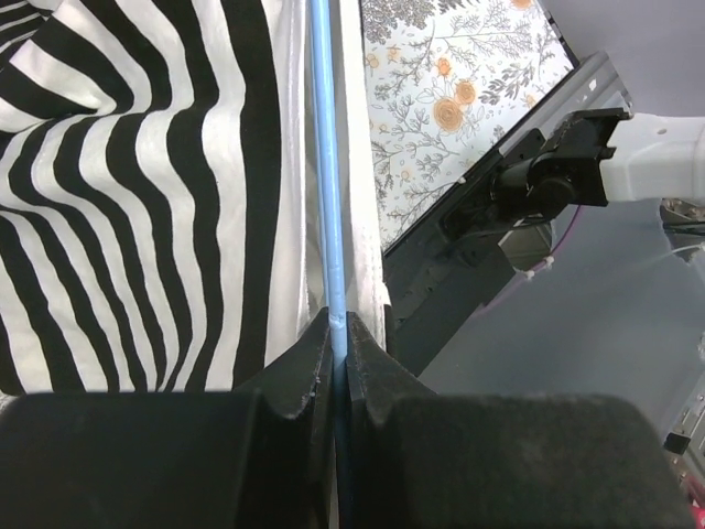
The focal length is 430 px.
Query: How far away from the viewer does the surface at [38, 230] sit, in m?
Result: 0.308 m.
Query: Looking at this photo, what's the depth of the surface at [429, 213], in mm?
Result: 477 mm.
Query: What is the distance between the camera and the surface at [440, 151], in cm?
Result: 48.5 cm.
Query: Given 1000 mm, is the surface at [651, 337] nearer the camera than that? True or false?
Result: True.
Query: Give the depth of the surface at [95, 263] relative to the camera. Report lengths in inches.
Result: 12.5 in.
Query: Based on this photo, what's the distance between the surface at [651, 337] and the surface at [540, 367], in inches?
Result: 9.0 in.
